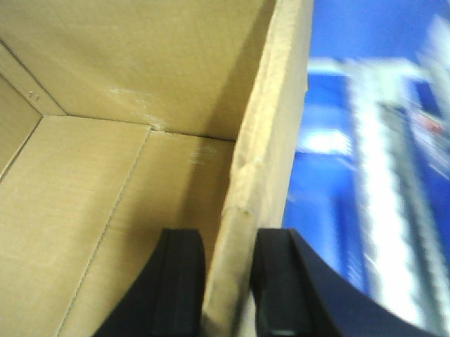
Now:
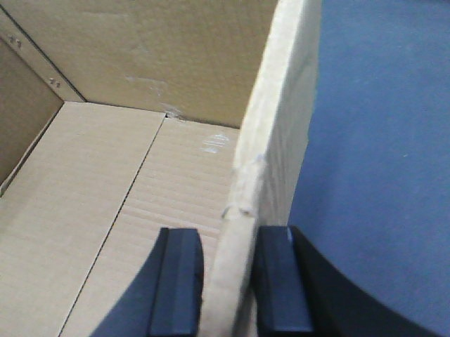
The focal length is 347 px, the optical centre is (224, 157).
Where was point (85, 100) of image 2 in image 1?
[66, 114]
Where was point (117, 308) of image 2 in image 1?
on the gripper
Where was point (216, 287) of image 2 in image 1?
moved
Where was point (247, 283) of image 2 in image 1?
on the gripper
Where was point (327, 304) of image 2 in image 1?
on the gripper
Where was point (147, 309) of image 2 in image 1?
on the gripper
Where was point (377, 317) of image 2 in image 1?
on the gripper
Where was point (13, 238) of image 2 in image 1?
out of view
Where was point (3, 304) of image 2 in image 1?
out of view
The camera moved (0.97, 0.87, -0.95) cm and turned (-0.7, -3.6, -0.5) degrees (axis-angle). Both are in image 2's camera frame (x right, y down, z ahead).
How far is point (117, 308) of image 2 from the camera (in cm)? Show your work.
Match in image 1: it moves with the camera, so can't triangulate
Depth by eye ~ 7.2 cm
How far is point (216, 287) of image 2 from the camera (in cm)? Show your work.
Match in image 1: it moved, so can't triangulate
Depth by eye ~ 8.4 cm
